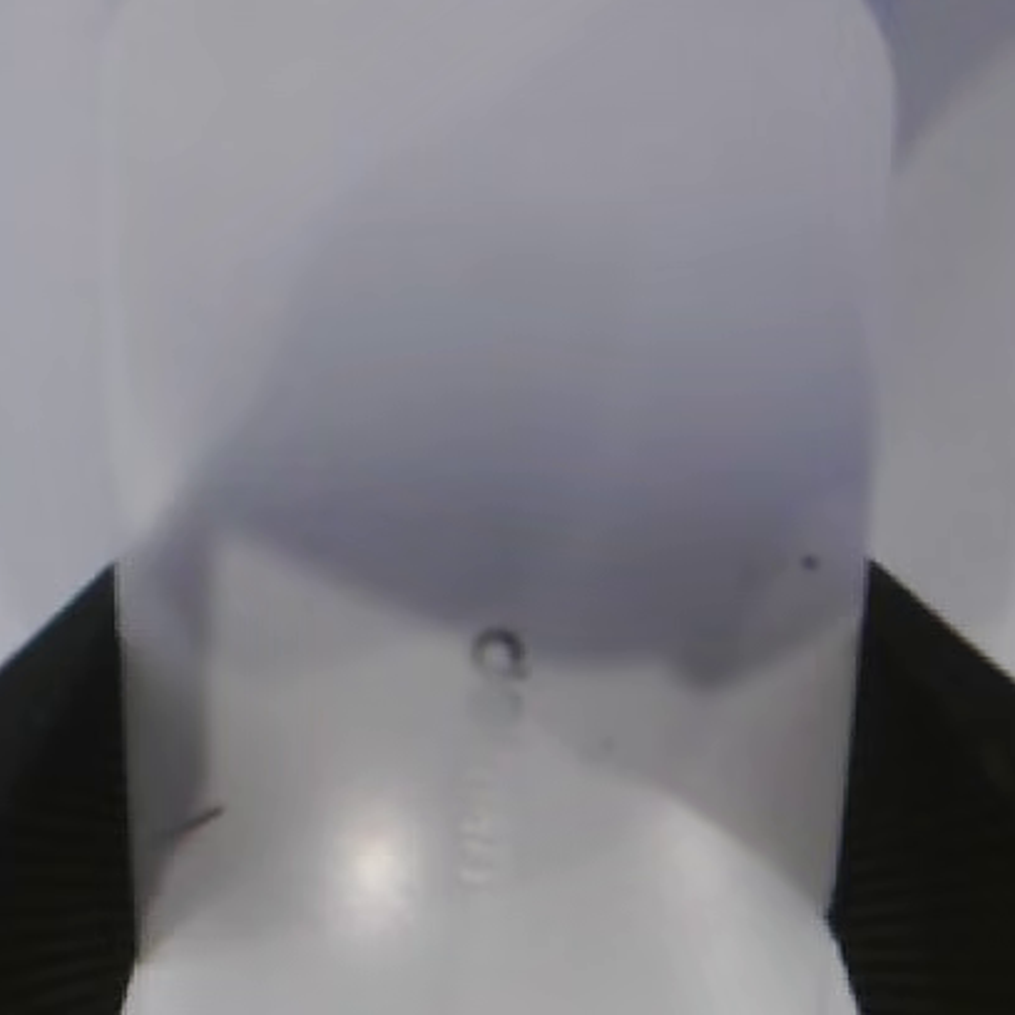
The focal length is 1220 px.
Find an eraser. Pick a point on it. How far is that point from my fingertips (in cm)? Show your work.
Where the fingertips would meet: pixel (486, 628), depth ≈ 12.1 cm
Eraser: pixel (493, 322), depth ≈ 9.4 cm
Forward = object depth - fingertip depth = 9.4 - 12.1 = -2.7 cm
Right of the fingertips ≈ 0.1 cm
Down from the fingertips ≈ -2.9 cm
Straight-line distance = sqrt(forward^2 + right^2 + down^2) = sqrt((-2.7)^2 + 0.1^2 + (-2.9)^2) = 4.0 cm
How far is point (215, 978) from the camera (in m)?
0.107
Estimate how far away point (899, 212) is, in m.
0.155
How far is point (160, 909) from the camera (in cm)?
10.5
